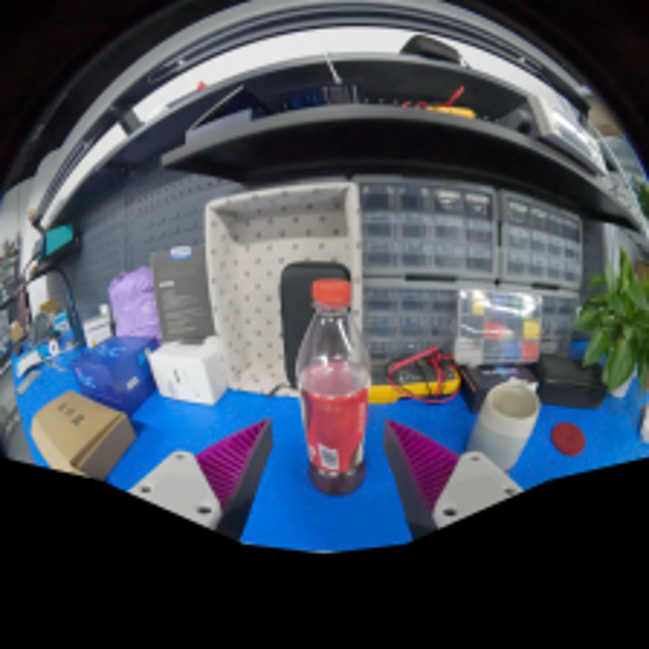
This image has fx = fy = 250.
Q: Of the two ends of the x-interval covering the white cup and the red-capped bottle at pixel [334, 392], which, right or left, is set by the white cup?
A: right
Q: Would a gripper entering from the left border of the photo reach the white cup sooner than one entering from the right border?
A: no
